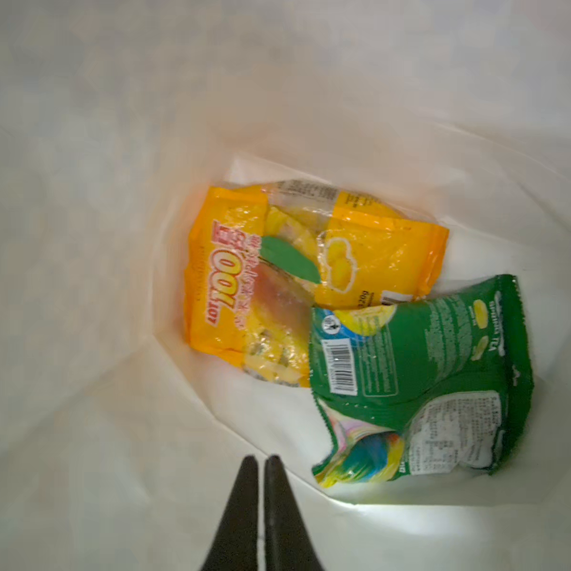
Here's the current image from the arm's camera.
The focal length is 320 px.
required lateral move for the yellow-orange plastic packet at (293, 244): Right.
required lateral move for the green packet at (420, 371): Right.
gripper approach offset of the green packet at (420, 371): 9.4 cm.
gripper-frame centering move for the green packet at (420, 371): 9.5 cm to the right; 4.5 cm down.
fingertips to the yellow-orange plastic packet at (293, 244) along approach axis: 14.7 cm.
